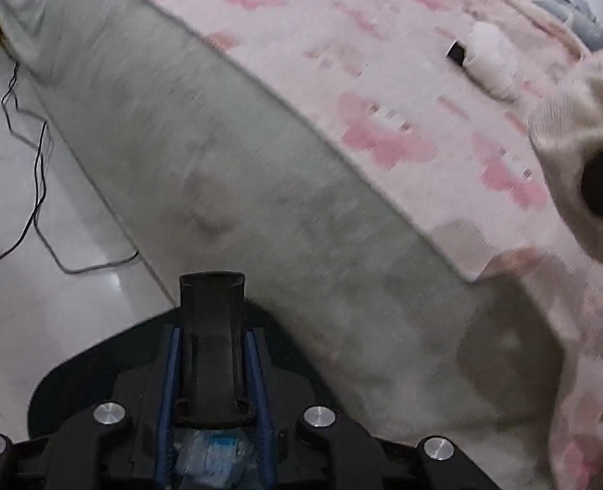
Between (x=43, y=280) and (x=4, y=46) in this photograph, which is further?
(x=4, y=46)

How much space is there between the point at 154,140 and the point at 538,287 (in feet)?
1.078

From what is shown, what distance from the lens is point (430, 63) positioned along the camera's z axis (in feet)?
1.051

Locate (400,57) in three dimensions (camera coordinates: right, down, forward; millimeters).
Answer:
(92, -157, 310)

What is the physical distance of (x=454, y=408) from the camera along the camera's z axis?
215mm

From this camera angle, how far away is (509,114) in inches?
11.99

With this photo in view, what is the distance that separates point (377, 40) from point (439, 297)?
234mm

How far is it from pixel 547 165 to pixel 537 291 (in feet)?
0.333

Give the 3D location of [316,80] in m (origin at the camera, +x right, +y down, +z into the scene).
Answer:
(0.015, -0.115, 0.265)

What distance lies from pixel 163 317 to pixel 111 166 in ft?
0.892

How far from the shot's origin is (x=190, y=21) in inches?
11.82

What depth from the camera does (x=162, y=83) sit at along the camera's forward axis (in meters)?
0.319

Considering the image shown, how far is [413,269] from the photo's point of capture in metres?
0.220

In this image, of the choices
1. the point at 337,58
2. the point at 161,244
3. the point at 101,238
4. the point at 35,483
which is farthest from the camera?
the point at 101,238

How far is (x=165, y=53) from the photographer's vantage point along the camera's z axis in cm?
31.3

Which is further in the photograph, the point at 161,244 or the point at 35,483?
the point at 161,244

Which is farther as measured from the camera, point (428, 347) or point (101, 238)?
point (101, 238)

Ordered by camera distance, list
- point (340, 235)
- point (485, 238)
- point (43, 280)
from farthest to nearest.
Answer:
point (43, 280)
point (340, 235)
point (485, 238)

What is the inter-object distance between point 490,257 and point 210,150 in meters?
0.214

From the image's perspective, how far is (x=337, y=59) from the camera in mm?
280

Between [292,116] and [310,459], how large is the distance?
224 millimetres

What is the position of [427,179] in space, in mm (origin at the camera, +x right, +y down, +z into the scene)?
(77, -38, 230)

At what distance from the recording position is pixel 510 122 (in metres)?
0.293
